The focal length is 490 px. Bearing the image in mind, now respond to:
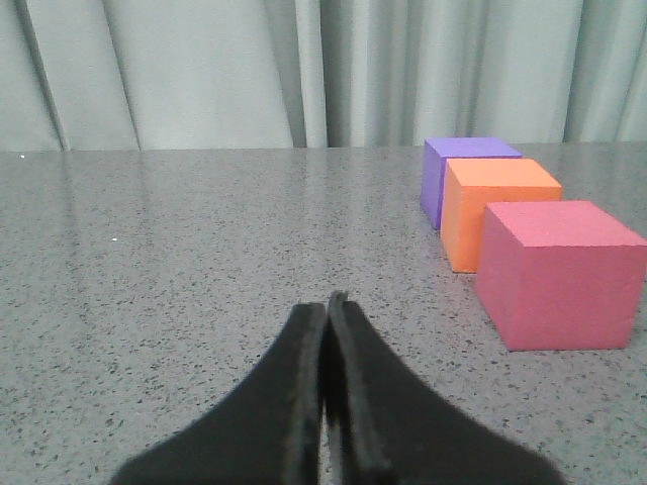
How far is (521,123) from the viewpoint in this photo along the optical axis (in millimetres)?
651

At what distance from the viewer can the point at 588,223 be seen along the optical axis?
25.3 cm

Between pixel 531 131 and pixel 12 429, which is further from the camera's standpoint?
pixel 531 131

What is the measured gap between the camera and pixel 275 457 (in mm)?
58

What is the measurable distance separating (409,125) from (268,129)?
0.627ft

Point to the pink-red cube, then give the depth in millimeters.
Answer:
[560,274], 236 millimeters

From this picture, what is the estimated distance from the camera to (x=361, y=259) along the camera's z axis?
0.347 m

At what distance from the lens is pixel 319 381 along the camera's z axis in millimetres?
92

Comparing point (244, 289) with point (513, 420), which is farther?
point (244, 289)

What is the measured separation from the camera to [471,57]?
0.649 m

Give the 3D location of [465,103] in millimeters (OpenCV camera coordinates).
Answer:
(191, -158, 673)

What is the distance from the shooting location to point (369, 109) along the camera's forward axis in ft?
2.121

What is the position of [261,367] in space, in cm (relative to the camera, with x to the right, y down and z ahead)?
(-1.1, 2.5, 8.4)

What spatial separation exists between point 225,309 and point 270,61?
1.344ft

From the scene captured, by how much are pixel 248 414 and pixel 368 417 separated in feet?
0.054

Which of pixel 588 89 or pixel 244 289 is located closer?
pixel 244 289

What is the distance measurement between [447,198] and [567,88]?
1.271 feet

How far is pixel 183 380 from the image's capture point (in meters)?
0.235
